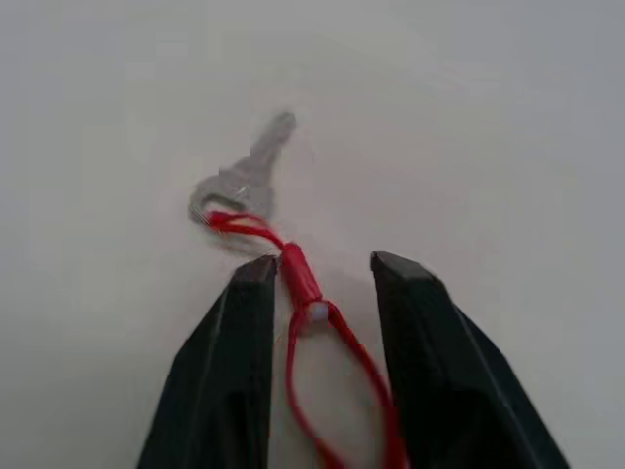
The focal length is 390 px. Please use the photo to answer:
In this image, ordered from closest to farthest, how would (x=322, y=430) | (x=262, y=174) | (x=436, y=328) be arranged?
(x=436, y=328) → (x=322, y=430) → (x=262, y=174)

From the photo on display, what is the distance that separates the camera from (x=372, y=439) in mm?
89

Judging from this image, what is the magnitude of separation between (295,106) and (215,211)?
57mm

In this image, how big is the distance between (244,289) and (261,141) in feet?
0.25

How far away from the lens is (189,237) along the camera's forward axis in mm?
115

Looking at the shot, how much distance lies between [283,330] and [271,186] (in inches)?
1.93

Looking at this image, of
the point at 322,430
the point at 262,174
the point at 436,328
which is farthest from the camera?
the point at 262,174

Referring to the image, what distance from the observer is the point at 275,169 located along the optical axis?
0.13 meters

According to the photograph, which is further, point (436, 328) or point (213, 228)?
point (213, 228)

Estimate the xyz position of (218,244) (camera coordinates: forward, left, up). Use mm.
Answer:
(114, 26, -3)

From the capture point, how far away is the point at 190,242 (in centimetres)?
11.4

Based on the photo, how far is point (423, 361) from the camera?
64 millimetres

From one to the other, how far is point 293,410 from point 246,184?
70mm

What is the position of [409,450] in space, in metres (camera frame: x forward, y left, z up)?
(0.075, -0.020, -0.043)

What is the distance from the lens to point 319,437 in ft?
0.29

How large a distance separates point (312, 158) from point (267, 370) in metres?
0.08

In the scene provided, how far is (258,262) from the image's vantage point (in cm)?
8.7

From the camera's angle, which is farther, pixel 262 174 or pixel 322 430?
pixel 262 174

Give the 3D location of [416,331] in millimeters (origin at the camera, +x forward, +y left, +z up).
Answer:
(67, -19, -17)

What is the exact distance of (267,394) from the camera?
0.241 ft

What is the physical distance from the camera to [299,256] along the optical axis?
10.7 centimetres

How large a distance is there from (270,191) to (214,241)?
0.085ft
